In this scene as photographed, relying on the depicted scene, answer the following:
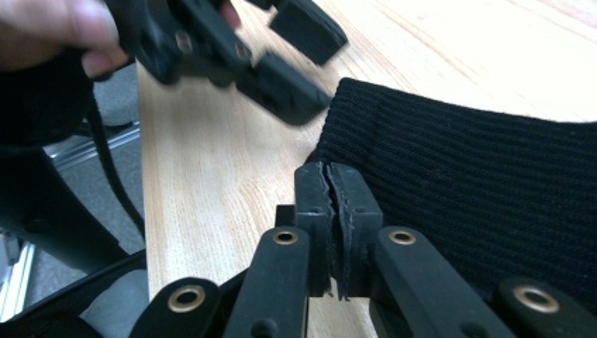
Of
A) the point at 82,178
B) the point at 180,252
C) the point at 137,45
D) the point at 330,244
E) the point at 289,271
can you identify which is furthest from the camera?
the point at 82,178

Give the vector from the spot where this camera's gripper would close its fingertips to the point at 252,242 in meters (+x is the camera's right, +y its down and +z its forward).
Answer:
(-0.029, 0.026, 0.022)

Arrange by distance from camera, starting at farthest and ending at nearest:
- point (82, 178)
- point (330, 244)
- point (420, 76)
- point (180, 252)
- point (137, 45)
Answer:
1. point (82, 178)
2. point (420, 76)
3. point (180, 252)
4. point (137, 45)
5. point (330, 244)

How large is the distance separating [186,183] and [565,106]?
0.187 m

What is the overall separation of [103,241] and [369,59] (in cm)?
37.7

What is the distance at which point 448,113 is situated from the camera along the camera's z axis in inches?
4.36

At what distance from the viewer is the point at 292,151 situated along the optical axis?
0.523 ft

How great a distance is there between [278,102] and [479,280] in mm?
96

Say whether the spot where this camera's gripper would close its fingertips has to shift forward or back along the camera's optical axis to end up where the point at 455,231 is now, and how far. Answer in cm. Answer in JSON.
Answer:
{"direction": "back", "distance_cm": 2.1}

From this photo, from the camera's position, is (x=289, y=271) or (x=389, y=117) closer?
(x=289, y=271)

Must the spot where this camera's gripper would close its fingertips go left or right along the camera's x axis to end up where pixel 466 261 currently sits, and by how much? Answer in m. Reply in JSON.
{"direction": "right", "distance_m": 0.040}

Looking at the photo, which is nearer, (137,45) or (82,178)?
(137,45)

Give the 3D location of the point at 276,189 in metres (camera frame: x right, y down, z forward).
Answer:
(-0.010, 0.010, 0.148)

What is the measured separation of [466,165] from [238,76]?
0.290ft

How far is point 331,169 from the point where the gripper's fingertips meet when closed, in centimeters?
1.6

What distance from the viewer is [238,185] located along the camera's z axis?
0.505ft

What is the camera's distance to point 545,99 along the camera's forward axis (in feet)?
0.476

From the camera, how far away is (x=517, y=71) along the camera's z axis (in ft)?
0.519

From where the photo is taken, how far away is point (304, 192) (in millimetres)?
84

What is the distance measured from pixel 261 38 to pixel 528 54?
167 millimetres

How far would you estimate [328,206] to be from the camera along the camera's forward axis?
0.080 metres

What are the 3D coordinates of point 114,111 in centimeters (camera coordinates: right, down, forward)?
(-76.5, -23.7, 127.1)

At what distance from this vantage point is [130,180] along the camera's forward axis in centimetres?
107.8

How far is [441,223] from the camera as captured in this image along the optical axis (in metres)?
0.092

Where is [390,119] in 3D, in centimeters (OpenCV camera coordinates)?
(3.4, -1.8, 11.2)

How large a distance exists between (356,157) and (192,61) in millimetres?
65
